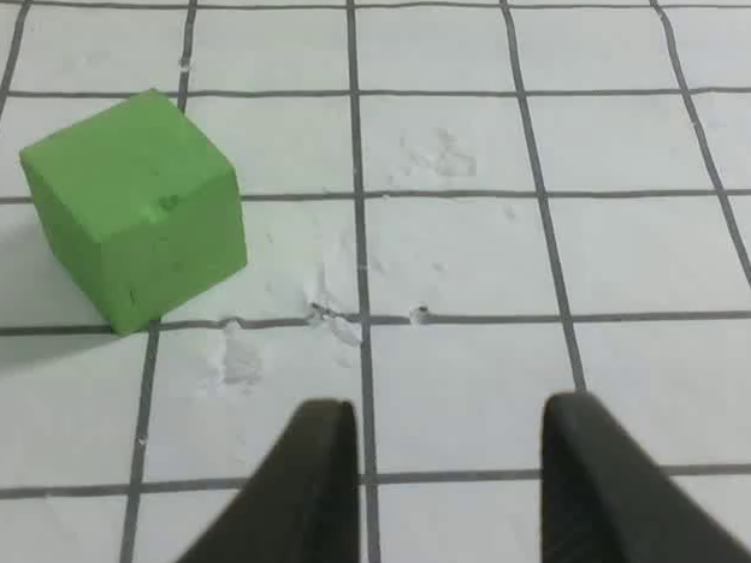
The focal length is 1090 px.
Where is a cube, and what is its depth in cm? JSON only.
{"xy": [131, 177], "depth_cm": 23.4}
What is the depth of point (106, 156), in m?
0.238
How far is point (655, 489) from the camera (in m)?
0.094
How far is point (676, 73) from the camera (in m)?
0.321
